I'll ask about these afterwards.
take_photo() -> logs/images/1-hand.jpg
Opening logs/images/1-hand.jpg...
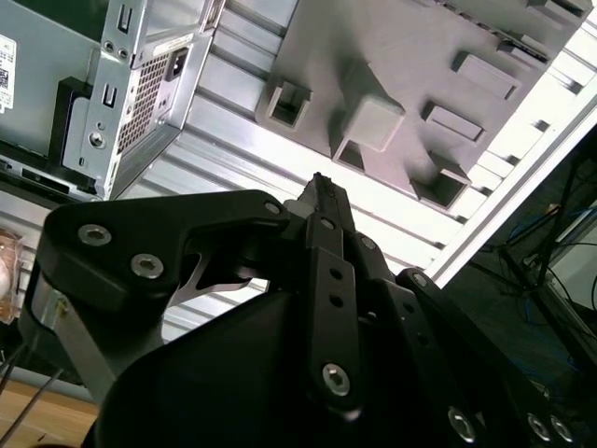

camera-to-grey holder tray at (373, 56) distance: 31.9 cm
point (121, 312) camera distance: 7.1 cm
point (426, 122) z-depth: 34.4 cm
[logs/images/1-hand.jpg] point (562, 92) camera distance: 33.4 cm
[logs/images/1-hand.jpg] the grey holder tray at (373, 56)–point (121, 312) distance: 31.2 cm
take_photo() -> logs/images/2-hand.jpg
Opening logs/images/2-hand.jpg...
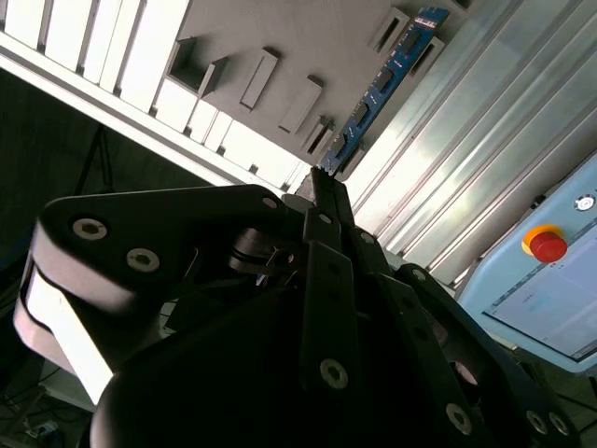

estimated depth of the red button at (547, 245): 34.3 cm
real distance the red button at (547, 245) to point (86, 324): 38.6 cm
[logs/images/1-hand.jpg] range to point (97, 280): 6.9 cm
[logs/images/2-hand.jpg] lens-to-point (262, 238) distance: 10.9 cm
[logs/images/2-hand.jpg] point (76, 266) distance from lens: 7.0 cm
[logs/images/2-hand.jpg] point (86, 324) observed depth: 7.1 cm
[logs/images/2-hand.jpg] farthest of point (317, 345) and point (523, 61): point (523, 61)
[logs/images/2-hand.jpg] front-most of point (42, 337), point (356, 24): point (42, 337)
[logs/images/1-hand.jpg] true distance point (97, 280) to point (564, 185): 156.7 cm
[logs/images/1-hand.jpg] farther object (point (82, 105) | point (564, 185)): point (564, 185)
